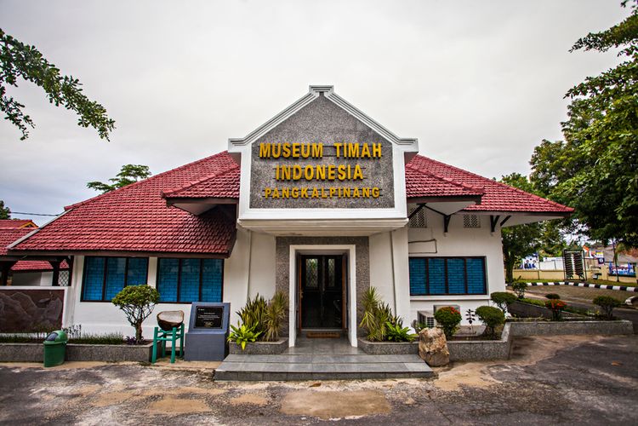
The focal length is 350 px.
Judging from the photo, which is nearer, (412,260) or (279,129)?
(279,129)

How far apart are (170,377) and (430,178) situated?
7.86 metres

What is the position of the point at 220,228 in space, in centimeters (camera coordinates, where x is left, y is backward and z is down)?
(292, -1027, 47)

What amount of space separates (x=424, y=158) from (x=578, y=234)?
10036 mm

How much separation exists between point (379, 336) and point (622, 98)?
23.3 ft

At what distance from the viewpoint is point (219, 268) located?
33.3ft

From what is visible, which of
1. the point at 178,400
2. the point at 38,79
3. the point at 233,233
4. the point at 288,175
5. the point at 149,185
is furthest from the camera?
the point at 149,185

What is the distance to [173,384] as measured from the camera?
6859 mm

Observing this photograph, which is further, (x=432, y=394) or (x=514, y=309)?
(x=514, y=309)

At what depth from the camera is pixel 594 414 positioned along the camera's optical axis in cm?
536

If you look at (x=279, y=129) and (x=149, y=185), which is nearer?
(x=279, y=129)

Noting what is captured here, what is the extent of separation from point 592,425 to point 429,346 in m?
3.18

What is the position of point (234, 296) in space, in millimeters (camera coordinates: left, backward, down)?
(2433, -9953, 2384)

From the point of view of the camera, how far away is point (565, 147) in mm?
17453

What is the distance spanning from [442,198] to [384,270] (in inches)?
94.9

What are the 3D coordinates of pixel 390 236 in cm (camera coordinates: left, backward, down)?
(-194, -945, 64)

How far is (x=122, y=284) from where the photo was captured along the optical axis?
10164 millimetres

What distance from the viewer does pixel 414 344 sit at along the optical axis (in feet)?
26.9

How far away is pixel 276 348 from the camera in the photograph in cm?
822

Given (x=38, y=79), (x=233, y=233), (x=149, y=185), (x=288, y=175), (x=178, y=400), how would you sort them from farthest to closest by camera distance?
(x=149, y=185) > (x=233, y=233) > (x=288, y=175) > (x=178, y=400) > (x=38, y=79)

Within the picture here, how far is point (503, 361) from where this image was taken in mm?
8047

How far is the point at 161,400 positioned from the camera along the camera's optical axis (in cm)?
610

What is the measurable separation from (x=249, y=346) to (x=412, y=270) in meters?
6.03
